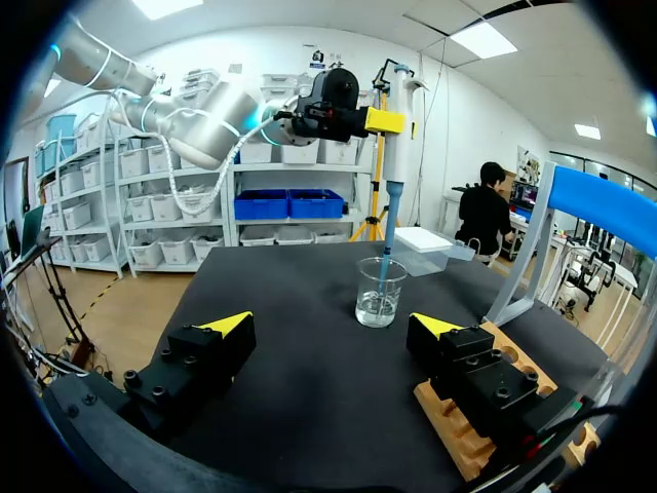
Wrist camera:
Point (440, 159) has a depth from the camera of 237 cm.
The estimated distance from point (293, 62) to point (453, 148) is 221 cm.
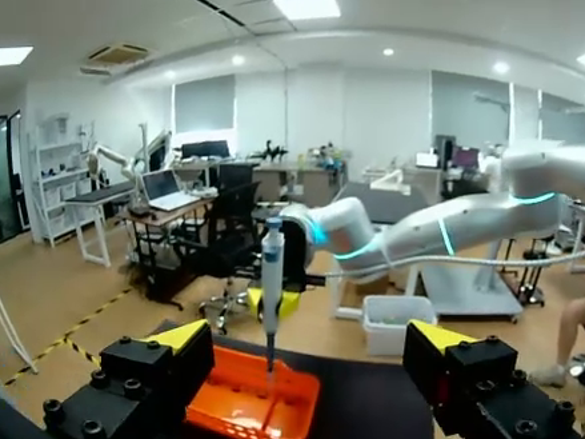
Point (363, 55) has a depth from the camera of 380 cm.
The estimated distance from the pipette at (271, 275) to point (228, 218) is 161 cm.
